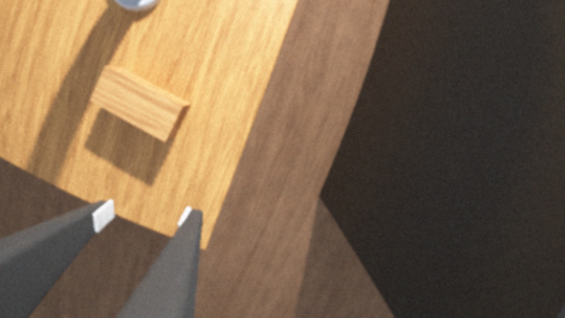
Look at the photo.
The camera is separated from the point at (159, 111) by 15.0 inches.
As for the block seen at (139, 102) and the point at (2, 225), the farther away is the point at (2, 225).
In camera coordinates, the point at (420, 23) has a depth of 31.0 inches.
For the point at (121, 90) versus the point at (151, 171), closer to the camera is the point at (121, 90).
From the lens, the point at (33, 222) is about 44.2 inches away.
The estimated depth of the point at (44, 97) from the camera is 16.2 inches.
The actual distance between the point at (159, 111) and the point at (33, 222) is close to 49.9 inches.
